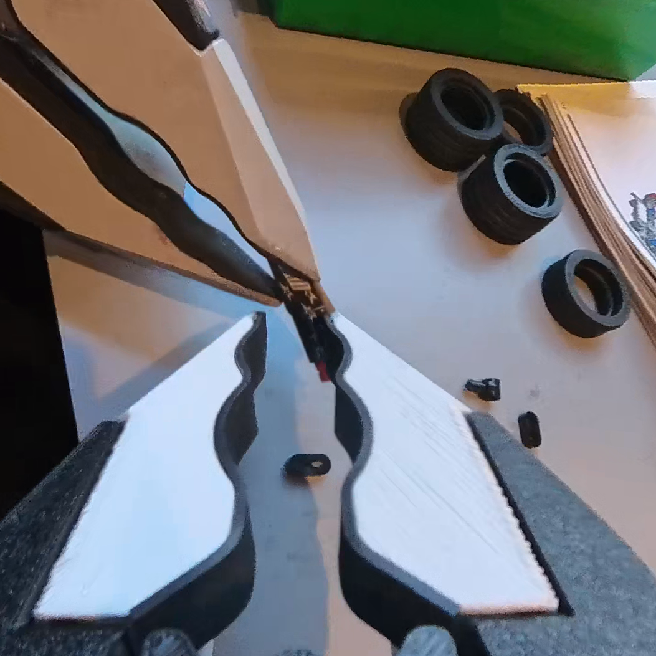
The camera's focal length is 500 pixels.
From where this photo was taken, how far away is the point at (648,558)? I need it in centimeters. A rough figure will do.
Roughly 22 centimeters.
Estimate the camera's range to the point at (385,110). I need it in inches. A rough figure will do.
Roughly 10 inches.
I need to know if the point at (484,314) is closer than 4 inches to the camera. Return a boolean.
False
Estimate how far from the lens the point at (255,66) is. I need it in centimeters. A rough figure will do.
Roughly 24 centimeters.
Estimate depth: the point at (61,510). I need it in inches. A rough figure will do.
Roughly 3 inches.
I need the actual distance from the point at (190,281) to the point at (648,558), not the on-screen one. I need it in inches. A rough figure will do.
Roughly 9 inches.
